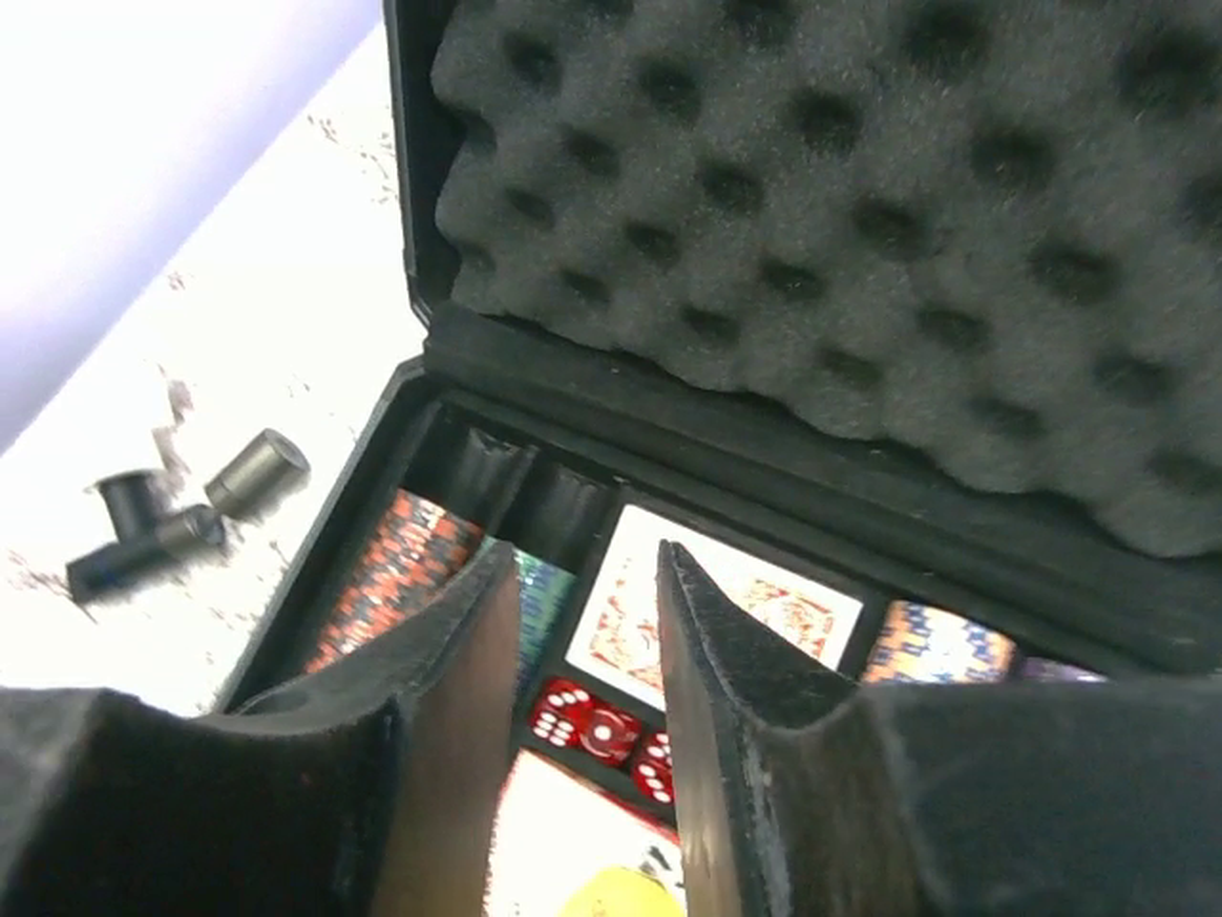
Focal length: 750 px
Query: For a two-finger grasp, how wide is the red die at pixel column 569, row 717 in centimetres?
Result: 1.9 cm
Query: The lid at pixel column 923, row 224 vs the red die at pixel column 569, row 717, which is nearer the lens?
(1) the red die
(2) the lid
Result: 2
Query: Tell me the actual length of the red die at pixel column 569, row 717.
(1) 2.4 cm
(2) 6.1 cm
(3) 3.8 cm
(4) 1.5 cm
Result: 3
